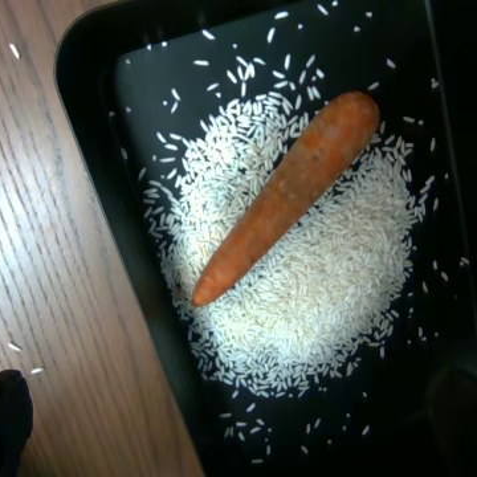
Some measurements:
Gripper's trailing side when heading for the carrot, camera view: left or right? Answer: left
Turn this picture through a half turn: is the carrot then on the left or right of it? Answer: left
